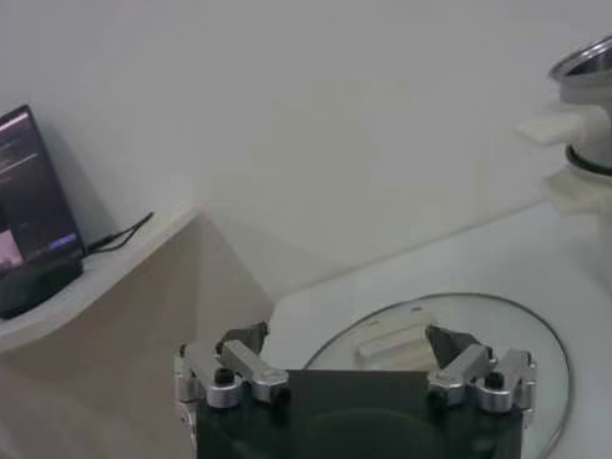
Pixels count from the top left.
Q1. Has the spot at (x=18, y=387) got more than 1400 mm of space between it and the camera? (Y/N)
A1. N.

Q2. Has the spot at (x=602, y=286) got more than 200 mm of space between it and the camera? (Y/N)
A2. Y.

Q3. Has the spot at (x=177, y=337) got more than 340 mm of space between it and the camera? (Y/N)
A3. Y.

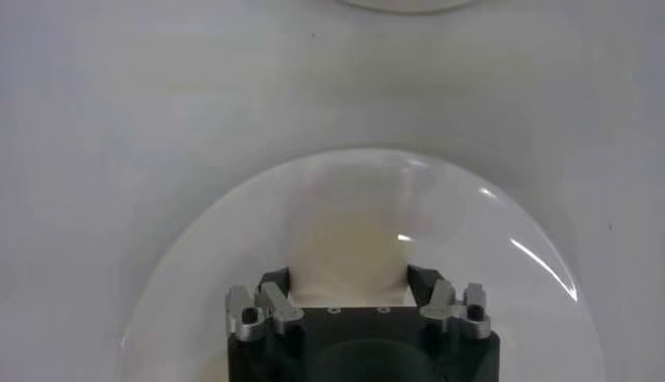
Q4. Has the spot at (x=535, y=90) got more than 120 mm of space between it and the camera? (Y/N)
A4. Y.

Q5. Has the spot at (x=596, y=285) got more than 190 mm of space between it and the camera? (Y/N)
A5. Y.

Q6. Has the spot at (x=442, y=247) got more than 400 mm of space between it and the camera? (Y/N)
A6. N.

